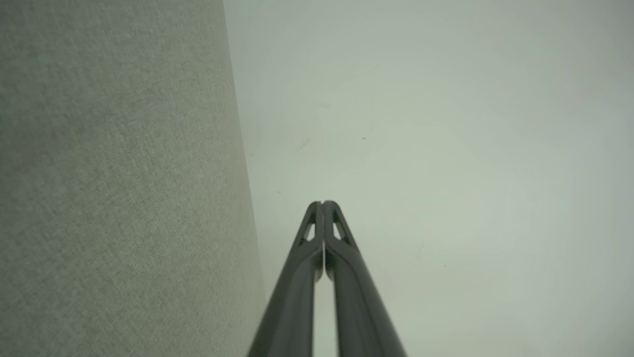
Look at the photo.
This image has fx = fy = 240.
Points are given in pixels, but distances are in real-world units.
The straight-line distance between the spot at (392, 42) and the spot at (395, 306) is 86.4cm.
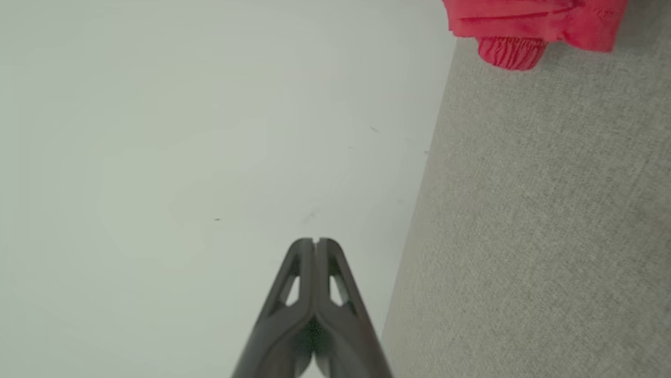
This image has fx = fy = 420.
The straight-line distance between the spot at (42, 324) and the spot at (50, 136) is 21.1cm.
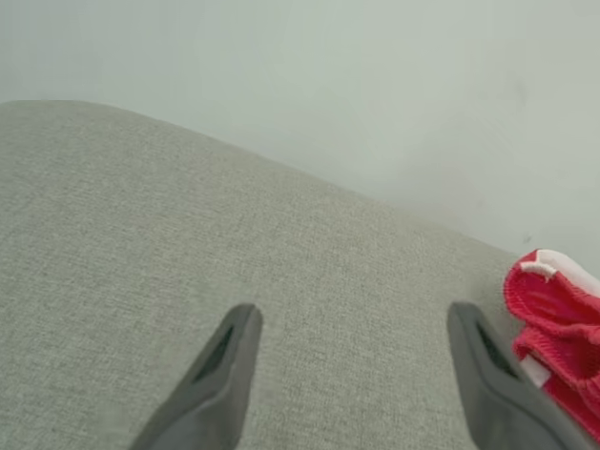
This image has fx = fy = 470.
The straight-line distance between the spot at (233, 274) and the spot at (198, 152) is 14.6cm.
